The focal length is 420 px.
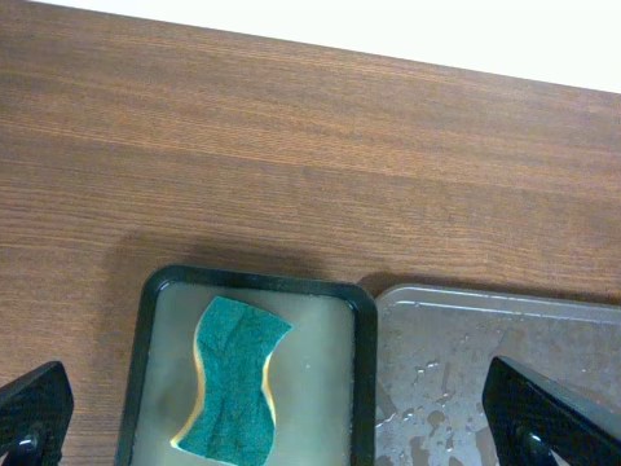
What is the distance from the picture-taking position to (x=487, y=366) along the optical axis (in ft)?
1.309

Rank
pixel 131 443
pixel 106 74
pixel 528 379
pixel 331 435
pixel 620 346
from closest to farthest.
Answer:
pixel 528 379, pixel 131 443, pixel 331 435, pixel 106 74, pixel 620 346

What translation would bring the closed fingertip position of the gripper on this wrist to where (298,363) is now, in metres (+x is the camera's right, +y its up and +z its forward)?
(-0.003, -0.077, 0.262)

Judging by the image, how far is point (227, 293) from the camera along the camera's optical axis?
359 mm

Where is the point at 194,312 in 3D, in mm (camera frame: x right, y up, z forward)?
(-98, -67, 348)

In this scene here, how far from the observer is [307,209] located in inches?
16.00

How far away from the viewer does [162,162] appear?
0.386m

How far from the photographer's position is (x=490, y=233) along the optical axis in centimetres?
44.6

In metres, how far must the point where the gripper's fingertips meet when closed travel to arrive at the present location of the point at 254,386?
0.237

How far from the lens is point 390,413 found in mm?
365

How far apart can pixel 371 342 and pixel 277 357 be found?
80mm

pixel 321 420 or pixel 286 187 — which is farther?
pixel 286 187

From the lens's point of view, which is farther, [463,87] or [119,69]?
[463,87]

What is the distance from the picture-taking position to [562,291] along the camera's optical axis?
44.4 centimetres

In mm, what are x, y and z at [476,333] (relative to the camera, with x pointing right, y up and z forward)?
(156, -95, 407)

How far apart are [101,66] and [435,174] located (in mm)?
357

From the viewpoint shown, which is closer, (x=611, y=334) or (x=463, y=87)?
(x=611, y=334)

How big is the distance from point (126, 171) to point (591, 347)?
0.481 m

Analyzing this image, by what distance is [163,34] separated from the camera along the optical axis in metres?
0.426

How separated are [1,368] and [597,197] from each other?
1.999ft

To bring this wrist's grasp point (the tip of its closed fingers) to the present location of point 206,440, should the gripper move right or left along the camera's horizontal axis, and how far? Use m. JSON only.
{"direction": "left", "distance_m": 0.067}

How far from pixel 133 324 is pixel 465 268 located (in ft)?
1.031

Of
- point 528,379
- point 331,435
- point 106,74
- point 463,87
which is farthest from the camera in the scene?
point 463,87

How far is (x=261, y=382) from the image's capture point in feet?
1.041

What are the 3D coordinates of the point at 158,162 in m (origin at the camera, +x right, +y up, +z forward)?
(-0.143, 0.066, 0.385)

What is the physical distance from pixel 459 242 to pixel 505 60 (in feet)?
0.751

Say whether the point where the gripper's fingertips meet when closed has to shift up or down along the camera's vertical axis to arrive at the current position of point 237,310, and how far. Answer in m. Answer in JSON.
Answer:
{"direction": "down", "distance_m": 0.027}
